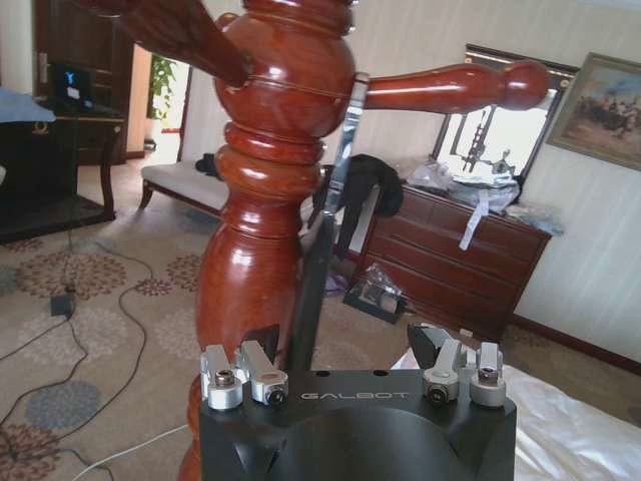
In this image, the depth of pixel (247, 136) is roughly 0.24 m.
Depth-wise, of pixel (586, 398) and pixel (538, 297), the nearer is pixel (586, 398).
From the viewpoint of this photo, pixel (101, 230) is 2.88 m away.
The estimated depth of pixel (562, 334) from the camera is 3.10 m.
